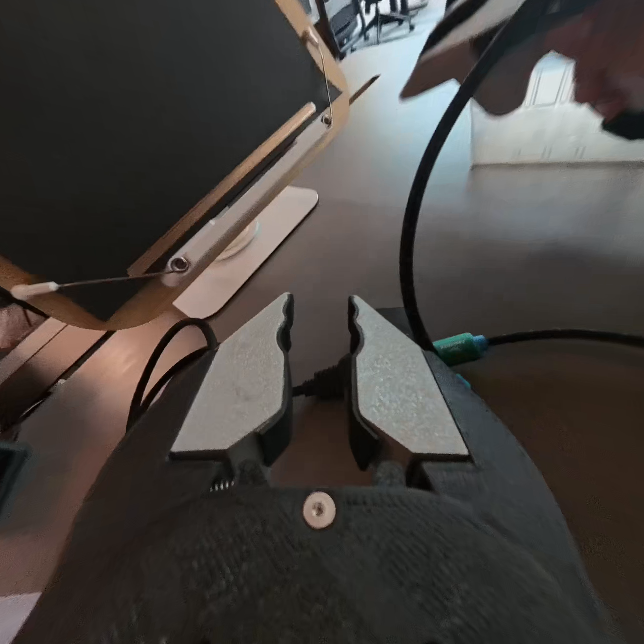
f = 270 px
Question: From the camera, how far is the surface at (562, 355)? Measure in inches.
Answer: 6.6

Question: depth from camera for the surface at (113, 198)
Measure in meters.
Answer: 0.183

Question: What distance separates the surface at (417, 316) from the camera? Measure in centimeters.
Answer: 15.4

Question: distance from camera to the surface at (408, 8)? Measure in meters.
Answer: 3.104

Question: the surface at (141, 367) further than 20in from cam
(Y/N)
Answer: N.

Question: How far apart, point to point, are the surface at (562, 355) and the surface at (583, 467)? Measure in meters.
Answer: 0.063

